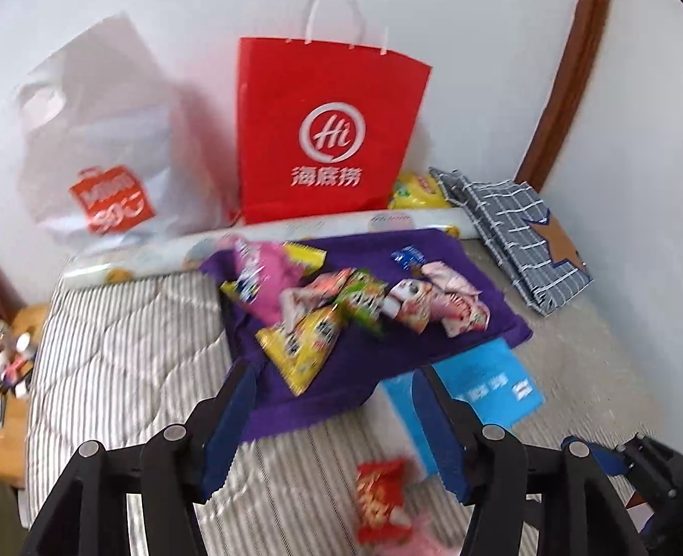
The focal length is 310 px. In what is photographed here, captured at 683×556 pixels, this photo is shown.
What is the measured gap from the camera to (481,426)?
0.247ft

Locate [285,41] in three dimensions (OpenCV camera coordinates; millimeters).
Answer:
(-58, -260, 267)

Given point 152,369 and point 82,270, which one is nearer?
point 152,369

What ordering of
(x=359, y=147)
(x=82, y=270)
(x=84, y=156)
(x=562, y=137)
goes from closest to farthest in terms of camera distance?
(x=84, y=156) → (x=82, y=270) → (x=359, y=147) → (x=562, y=137)

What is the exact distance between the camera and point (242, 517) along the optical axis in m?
0.18

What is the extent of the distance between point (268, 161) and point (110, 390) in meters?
0.33

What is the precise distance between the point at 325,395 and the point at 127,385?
0.653ft

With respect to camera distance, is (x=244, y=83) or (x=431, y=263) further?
(x=431, y=263)

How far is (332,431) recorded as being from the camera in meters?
0.26

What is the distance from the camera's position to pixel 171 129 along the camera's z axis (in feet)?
0.89

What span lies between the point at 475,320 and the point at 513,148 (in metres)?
0.52

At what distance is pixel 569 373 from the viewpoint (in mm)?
341

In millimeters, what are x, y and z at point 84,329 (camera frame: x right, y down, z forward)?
(-299, 56, 270)

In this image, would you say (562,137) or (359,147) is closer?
(359,147)

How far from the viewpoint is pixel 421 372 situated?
109mm

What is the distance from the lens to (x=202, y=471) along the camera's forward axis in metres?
0.06

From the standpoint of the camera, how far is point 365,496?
0.19 meters

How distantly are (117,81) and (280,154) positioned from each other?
22.5 centimetres

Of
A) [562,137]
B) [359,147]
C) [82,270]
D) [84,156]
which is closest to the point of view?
[84,156]

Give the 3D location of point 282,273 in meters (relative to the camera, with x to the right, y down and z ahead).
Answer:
(-0.057, -0.004, 0.303)

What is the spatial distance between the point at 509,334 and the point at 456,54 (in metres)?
0.47

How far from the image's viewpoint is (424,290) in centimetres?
32.1

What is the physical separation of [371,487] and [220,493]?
4.76 inches
